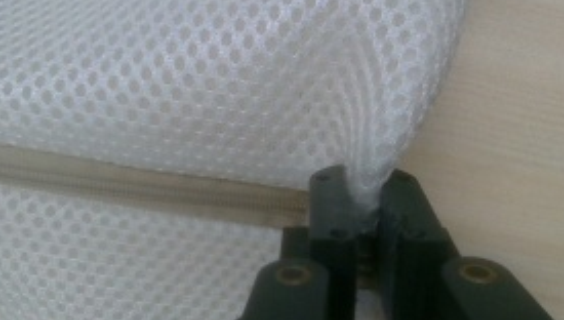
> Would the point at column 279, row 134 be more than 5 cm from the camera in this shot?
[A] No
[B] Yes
B
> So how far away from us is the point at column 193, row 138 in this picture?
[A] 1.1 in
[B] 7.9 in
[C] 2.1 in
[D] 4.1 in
D
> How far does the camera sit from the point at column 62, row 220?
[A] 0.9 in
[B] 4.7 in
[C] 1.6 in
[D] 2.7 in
B
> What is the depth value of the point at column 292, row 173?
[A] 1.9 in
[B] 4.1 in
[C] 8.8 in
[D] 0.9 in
B
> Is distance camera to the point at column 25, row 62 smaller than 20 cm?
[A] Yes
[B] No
A
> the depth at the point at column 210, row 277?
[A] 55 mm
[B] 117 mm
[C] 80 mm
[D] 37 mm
B
